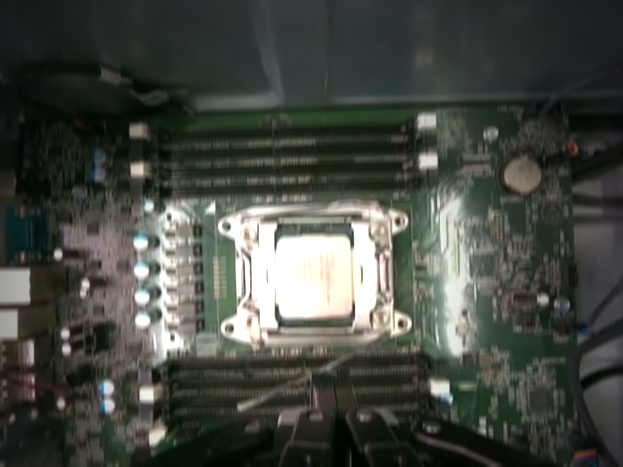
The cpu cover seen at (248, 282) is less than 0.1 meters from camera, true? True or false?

False

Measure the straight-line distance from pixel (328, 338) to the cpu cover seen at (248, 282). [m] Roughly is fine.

0.05 meters

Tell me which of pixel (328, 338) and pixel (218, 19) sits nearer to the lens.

Pixel (218, 19)

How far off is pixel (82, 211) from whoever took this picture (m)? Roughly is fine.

0.21 meters

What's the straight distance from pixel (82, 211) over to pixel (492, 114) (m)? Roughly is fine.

0.23 meters

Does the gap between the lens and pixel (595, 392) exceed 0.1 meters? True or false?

True

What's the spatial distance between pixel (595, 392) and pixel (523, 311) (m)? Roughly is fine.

0.07 meters

